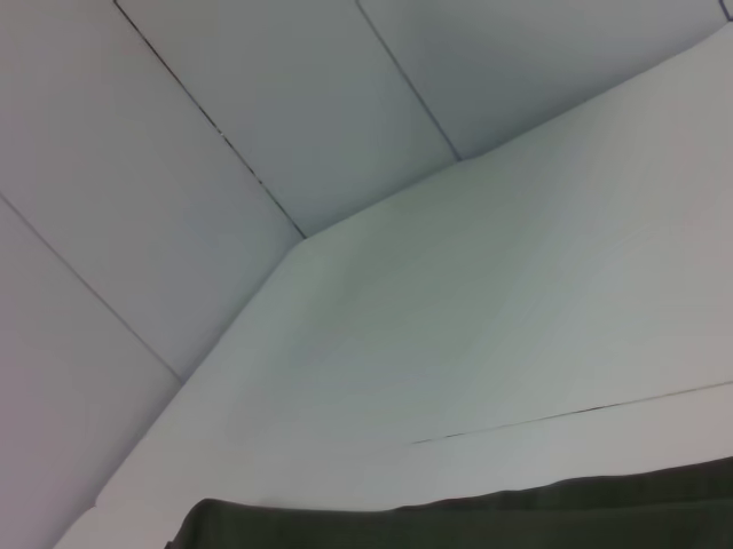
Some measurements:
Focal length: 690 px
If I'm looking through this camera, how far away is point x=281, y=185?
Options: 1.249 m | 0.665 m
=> 1.249 m
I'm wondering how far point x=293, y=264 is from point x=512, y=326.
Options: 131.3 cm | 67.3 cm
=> 67.3 cm
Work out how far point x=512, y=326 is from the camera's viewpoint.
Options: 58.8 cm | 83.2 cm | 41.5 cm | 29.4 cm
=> 58.8 cm
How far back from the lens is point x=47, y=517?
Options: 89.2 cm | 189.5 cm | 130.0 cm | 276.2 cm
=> 89.2 cm
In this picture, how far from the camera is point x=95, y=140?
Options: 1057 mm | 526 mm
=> 1057 mm
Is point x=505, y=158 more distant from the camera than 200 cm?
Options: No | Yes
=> No
